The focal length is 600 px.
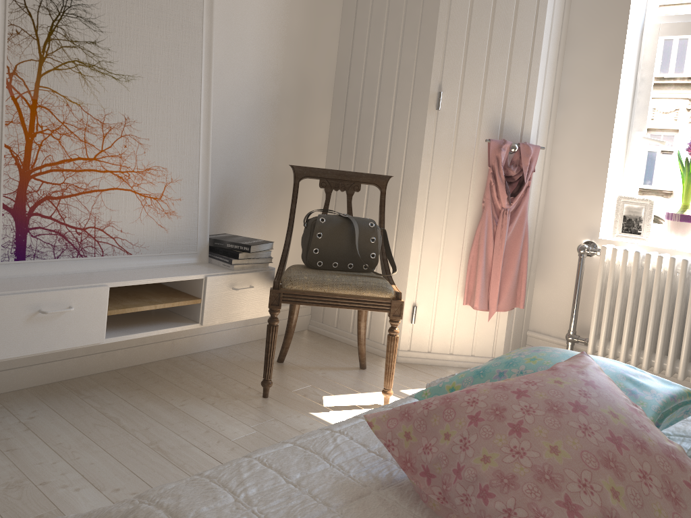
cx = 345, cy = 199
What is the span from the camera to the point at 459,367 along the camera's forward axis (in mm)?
2893

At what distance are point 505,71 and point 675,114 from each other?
90 cm

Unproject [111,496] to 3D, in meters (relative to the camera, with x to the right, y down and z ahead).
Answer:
(-0.61, 0.77, 1.55)

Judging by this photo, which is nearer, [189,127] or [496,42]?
[189,127]

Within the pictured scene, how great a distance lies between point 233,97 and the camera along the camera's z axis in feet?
8.84

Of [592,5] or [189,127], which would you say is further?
[592,5]

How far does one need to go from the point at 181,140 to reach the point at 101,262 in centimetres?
57

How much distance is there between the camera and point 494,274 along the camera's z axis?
2830 mm

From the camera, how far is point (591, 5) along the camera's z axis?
2972 mm

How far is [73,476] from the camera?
5.32 feet

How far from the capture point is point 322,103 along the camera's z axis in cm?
315

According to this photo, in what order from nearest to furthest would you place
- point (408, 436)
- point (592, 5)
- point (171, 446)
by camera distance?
point (408, 436), point (171, 446), point (592, 5)

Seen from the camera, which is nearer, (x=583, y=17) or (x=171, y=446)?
(x=171, y=446)

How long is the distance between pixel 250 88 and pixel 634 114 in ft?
6.45

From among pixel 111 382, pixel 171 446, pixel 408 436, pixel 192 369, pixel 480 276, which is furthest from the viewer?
pixel 480 276

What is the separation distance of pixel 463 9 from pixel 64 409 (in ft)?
7.64

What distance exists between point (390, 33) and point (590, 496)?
2.59 m

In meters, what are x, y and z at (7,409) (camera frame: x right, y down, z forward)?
(-1.11, 0.69, 1.96)

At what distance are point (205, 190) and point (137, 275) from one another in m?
0.49

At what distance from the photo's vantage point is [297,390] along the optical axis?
2392mm

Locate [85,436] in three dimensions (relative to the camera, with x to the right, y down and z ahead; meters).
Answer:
(-0.80, 0.74, 1.84)

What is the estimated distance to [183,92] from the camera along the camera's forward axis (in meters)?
2.40

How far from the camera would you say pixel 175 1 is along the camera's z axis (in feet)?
7.79
